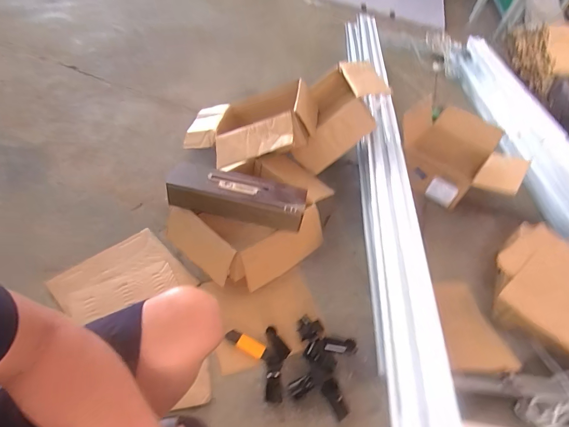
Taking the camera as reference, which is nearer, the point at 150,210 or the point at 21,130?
the point at 150,210

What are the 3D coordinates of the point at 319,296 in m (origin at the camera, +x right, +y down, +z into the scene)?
(0.104, 0.247, 1.008)

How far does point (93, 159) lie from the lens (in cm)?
130.6

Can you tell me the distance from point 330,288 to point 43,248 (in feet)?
2.921

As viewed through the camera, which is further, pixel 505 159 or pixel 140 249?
pixel 505 159

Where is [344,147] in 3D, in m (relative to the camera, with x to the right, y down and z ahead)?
(0.216, -0.237, 1.212)

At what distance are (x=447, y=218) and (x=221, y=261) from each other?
2.852 feet

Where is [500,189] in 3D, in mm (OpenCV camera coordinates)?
(788, -88, 1253)

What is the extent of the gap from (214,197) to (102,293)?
0.392m

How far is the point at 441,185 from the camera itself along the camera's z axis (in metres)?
1.311

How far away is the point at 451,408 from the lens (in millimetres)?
647

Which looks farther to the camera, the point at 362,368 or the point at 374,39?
the point at 374,39

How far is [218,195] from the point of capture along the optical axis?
0.899 metres

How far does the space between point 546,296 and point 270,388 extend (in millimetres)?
816

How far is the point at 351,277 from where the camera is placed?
3.424ft

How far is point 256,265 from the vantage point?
938 mm

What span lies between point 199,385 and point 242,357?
4.51 inches

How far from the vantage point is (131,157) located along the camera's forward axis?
131.6 centimetres

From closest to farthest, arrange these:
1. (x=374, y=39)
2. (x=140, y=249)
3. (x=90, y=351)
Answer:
(x=90, y=351) → (x=140, y=249) → (x=374, y=39)

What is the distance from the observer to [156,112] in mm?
1437

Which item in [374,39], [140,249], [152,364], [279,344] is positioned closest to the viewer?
[152,364]

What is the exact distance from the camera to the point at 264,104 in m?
1.448

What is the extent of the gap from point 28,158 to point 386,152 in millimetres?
1388
